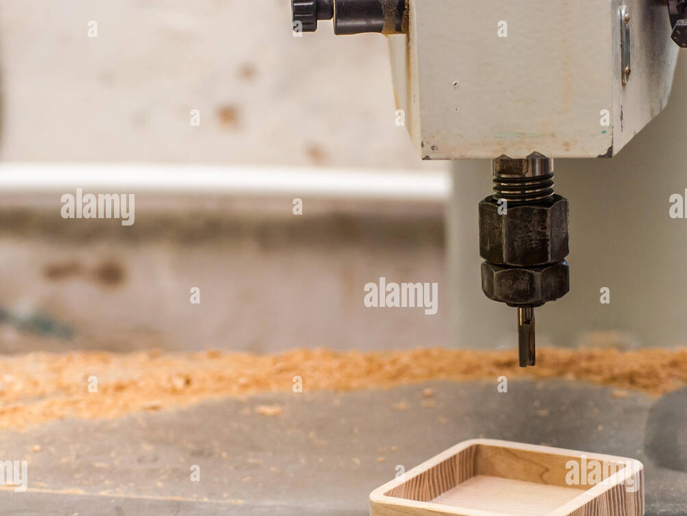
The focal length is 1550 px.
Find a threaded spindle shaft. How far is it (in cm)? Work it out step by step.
Position in the image: (524, 180)
Endpoints: (493, 179), (554, 182)
Size in pixels = sqrt((554 - 493)^2 + (182 - 179)^2) = 61 px
Real size: about 4.8 cm
Distance = focal length * real size / size in pixels = 1550 * 4.8 / 61 = 122.0 cm
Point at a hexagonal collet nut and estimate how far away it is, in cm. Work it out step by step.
Position in the image: (524, 233)
Endpoints: (478, 234), (567, 232)
Size in pixels = sqrt((567 - 478)^2 + (234 - 232)^2) = 89 px
Real size: about 7.0 cm
Distance = focal length * real size / size in pixels = 1550 * 7.0 / 89 = 121.9 cm
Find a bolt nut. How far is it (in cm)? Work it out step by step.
Position in the image: (525, 283)
Endpoints: (481, 283), (569, 283)
Size in pixels = 569 - 481 = 88 px
Real size: about 7.1 cm
Distance = focal length * real size / size in pixels = 1550 * 7.1 / 88 = 125.1 cm
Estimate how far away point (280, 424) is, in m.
1.586
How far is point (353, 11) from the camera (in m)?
1.203
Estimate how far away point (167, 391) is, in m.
1.697
